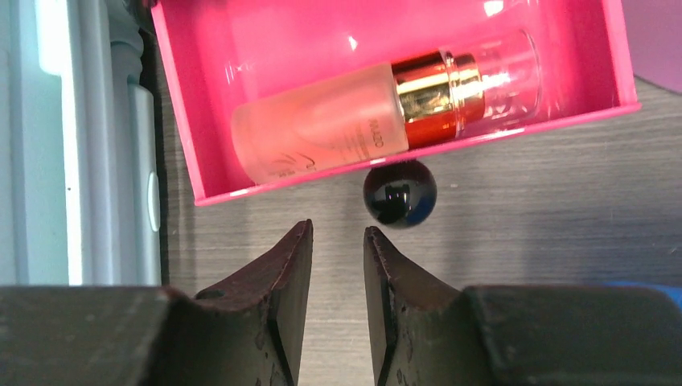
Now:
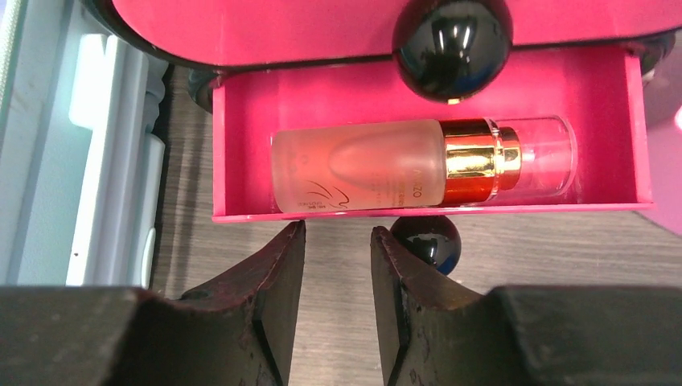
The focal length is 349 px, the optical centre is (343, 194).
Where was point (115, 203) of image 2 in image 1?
[100, 143]
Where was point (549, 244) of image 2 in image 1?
[549, 133]
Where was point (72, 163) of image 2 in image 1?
[51, 109]
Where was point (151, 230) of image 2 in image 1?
[152, 174]
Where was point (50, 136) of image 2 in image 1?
[23, 84]
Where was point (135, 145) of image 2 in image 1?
[110, 92]
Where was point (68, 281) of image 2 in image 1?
[69, 214]
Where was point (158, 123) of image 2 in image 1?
[144, 75]
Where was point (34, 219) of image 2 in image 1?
[26, 160]
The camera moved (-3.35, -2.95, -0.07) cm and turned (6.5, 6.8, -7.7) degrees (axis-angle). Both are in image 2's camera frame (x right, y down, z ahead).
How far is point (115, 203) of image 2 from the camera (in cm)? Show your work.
In image 1: (100, 143)
Lens distortion: small
Without the rotation = (100, 143) rotated by (-6.5, -6.8, 7.7) degrees = (45, 143)
Shift in x = 45 - 115 = -70 px
Pixels from centre = 45 - 343 = -298 px
Depth = (focal length × move right - pixels from centre × move ahead) / shift = (349 × (-3.35) - (-298) × (-0.07)) / (-70) = (-1169.15 - 20.86) / (-70) = -1190.01 / (-70) = 17.0 cm
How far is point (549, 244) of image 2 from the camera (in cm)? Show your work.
In image 1: (549, 133)
Lens distortion: small
Without the rotation = (549, 133) rotated by (-6.5, -6.8, 7.7) degrees = (498, 199)
Shift in x = 498 - 549 = -51 px
Pixels from centre = 498 - 343 = 155 px
Depth = (focal length × move right - pixels from centre × move ahead) / shift = (349 × (-3.35) - 155 × (-0.07)) / (-51) = (-1169.15 - (-10.85)) / (-51) = -1158.3 / (-51) = 22.7 cm
